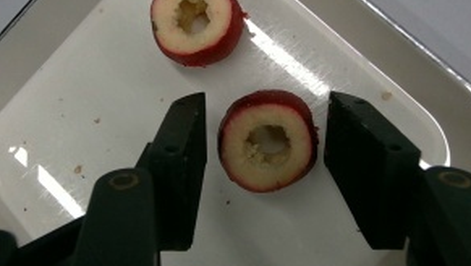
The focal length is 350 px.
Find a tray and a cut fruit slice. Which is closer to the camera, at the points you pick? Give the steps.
Tray: at (46, 119), depth ≈ 13.4 cm
Cut fruit slice: at (267, 132), depth ≈ 10.2 cm
Comparison: 10.2 < 13.4
Answer: cut fruit slice
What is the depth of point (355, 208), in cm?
7.9
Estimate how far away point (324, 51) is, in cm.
11.9
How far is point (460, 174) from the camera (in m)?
0.065
